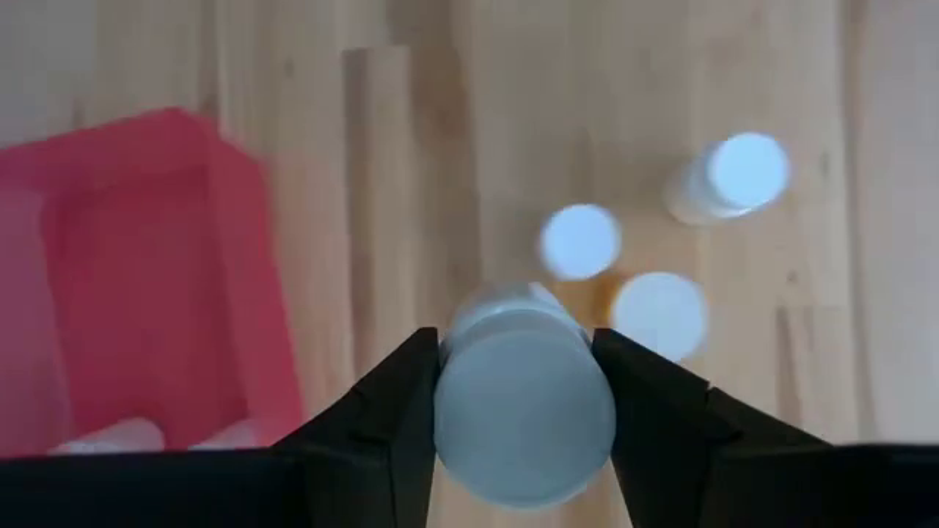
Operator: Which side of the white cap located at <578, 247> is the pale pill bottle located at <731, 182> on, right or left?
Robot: right
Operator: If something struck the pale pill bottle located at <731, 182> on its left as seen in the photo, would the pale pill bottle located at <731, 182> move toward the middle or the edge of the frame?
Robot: the edge
